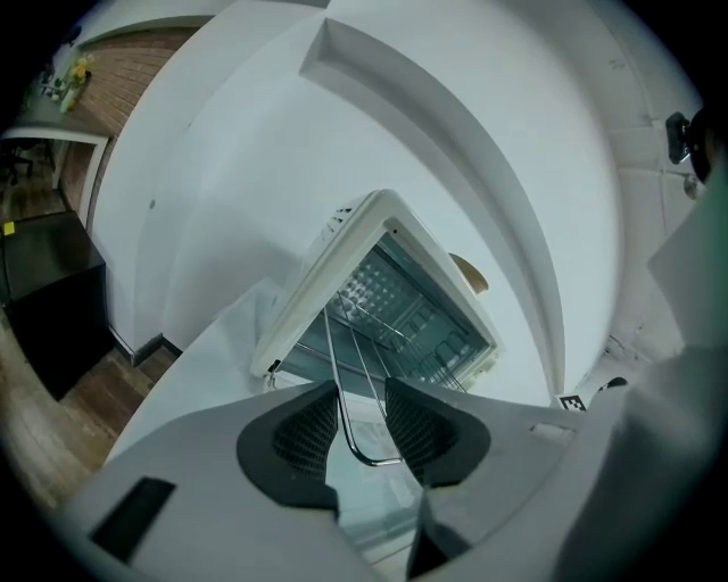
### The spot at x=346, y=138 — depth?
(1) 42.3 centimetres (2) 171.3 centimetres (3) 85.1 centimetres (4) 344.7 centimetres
1

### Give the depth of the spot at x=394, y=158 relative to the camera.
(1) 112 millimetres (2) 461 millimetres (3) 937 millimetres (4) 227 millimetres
2

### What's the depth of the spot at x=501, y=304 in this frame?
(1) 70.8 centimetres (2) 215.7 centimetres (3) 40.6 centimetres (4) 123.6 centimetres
1

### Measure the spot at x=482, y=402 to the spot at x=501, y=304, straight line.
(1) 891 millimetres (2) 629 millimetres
1

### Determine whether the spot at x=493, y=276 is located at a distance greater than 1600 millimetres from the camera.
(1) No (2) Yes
1

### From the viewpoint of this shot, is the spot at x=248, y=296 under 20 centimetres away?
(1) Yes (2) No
2

